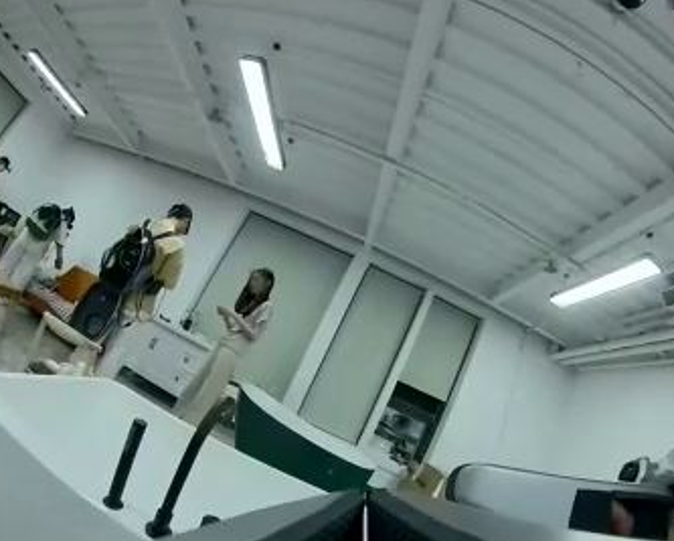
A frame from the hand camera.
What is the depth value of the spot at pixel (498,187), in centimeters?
~233.8 cm

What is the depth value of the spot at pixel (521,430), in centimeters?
~306.8 cm

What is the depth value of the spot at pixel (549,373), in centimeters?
~334.1 cm

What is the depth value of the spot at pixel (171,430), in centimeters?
~105.6 cm

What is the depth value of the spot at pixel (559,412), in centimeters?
~314.4 cm

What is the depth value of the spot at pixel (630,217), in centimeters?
~160.0 cm

